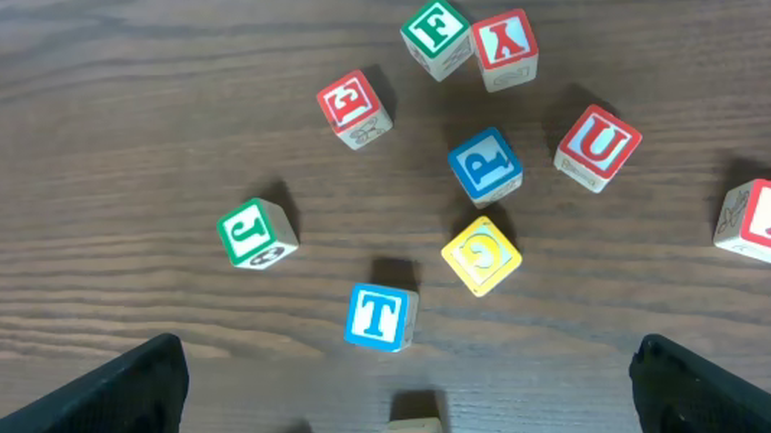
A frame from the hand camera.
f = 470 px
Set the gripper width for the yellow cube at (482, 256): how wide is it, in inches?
1.2 in.
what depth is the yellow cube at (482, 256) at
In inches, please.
9.2 in.
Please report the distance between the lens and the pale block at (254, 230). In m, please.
0.263 m.
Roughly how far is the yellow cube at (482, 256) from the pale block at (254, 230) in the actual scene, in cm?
12.7 cm.
